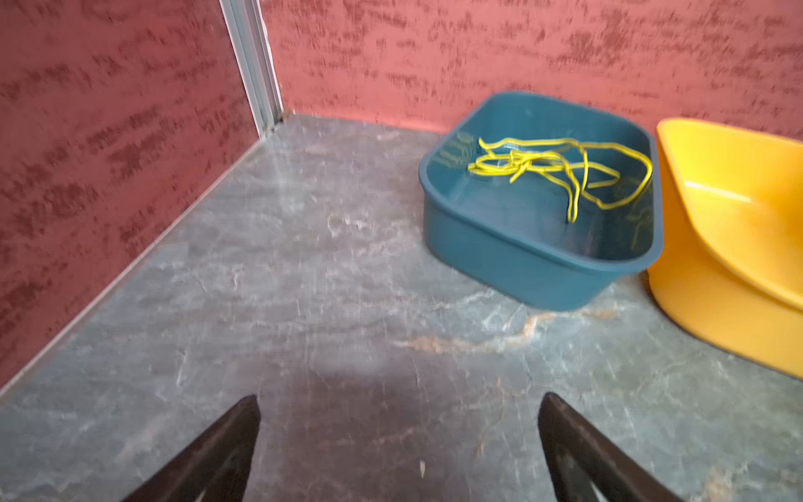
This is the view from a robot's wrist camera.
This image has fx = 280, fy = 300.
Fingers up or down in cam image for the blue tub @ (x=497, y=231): Up.
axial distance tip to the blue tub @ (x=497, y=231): 9.9 cm.
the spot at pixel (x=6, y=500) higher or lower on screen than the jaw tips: Lower.
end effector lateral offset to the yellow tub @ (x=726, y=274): 20.0 cm right.
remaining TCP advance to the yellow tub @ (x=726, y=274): 8.2 cm.
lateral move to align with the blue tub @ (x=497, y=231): 6.3 cm right.
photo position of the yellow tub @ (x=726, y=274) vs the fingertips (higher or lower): Higher.
